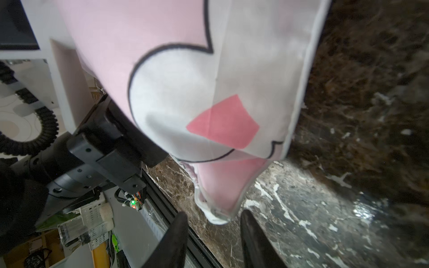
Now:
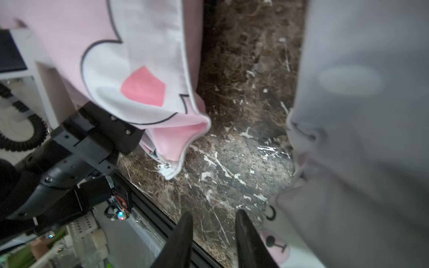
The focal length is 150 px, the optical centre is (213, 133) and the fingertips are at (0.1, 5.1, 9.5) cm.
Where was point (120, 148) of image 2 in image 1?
[146, 161]
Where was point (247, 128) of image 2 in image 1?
[346, 173]
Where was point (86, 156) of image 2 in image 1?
[109, 172]
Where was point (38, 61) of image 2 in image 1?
[54, 40]
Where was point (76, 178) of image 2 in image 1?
[90, 187]
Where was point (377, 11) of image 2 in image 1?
out of view
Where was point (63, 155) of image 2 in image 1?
[78, 163]
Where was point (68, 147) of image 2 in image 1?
[88, 160]
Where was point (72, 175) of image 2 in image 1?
[86, 185]
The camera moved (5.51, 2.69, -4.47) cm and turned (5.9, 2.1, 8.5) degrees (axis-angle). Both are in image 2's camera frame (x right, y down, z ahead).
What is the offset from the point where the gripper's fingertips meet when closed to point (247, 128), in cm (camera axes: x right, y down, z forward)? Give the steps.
Same point in image 1: (346, 173)
Lens distortion: small
Without the rotation = (346, 173) rotated by (-5.9, -2.1, -8.5) degrees = (345, 169)
Disparity in x = 345 - 247 = 98 px
Pixels from centre = 345 - 213 = 132 px
Depth = (focal length * move right - pixels from centre * move ahead) / disparity = (150 * 5.51 - 132 * (-4.47)) / 98 = (826.5 - (-590.04)) / 98 = 1416.54 / 98 = 14.5 cm
Right of the camera = (x - centre x) * depth / focal length = (247 - 213) * 14.5 / 150 = 3.3 cm
Down from the camera = (y - centre y) * depth / focal length = (128 - 133) * 14.5 / 150 = -0.5 cm
Offset = (right, down, depth) - fingertips = (3.3, -0.5, 14.5) - (0.1, 5.1, 9.5) = (3.2, -5.6, 5.0) cm
Between the fingers? no
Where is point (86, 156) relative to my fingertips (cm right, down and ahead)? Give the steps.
Same point in image 1: (109, 172)
Lens distortion: small
Without the rotation = (109, 172) rotated by (-5.9, -2.1, -8.5) degrees = (105, 207)
Disparity in y = 207 - 156 = 51 px
Pixels from centre = 207 - 133 = 74 px
Depth = (focal length * move down - pixels from centre * move ahead) / disparity = (150 * 2.69 - 74 * (-4.47)) / 51 = (403.5 - (-330.78)) / 51 = 734.28 / 51 = 14.4 cm
Right of the camera = (x - centre x) * depth / focal length = (86 - 213) * 14.4 / 150 = -12.2 cm
Down from the camera = (y - centre y) * depth / focal length = (156 - 133) * 14.4 / 150 = 2.2 cm
Offset = (right, down, depth) - fingertips = (-12.2, 2.2, 14.4) - (0.1, 5.1, 9.5) = (-12.3, -2.9, 4.9) cm
Between the fingers? no
